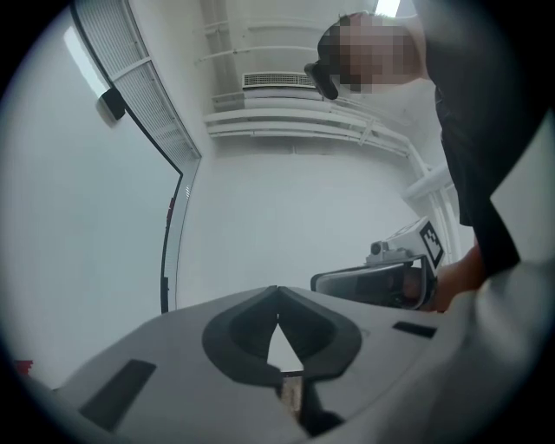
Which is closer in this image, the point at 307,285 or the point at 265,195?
the point at 307,285

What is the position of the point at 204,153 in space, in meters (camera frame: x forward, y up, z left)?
(1.346, 0.823, 0.880)

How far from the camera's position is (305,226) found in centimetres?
135.6

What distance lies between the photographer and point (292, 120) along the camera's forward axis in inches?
54.33

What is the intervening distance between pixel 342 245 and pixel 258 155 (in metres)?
1.531

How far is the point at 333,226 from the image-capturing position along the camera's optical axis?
136.5cm

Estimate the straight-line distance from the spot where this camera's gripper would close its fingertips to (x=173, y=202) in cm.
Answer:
78.3

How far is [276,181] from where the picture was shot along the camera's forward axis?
1.521 m

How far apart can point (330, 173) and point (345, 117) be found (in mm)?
718

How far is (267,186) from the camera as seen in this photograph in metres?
1.498

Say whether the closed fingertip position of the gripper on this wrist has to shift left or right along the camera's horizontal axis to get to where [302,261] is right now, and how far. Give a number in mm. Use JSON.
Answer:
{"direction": "right", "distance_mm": 234}

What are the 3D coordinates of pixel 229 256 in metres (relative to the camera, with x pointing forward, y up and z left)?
(1.243, -0.341, 0.483)

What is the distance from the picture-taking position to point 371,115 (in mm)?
1271

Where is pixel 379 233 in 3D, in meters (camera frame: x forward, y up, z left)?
(1.354, -0.139, -1.237)

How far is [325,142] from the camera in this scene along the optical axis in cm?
178.0

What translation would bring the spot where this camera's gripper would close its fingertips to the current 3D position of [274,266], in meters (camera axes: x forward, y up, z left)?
(1.117, -0.378, 0.038)

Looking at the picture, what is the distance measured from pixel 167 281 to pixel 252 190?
1.207 metres

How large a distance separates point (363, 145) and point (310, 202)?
1.637m

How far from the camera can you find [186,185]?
113.8 centimetres

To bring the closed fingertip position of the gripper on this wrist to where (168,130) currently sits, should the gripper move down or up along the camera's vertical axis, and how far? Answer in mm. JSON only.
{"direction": "up", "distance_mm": 844}

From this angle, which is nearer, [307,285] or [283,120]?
[307,285]

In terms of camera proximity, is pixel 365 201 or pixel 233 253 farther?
pixel 365 201

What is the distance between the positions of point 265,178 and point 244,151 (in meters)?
0.582

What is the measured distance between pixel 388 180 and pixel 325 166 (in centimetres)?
108.1

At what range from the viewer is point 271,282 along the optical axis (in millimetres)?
1183
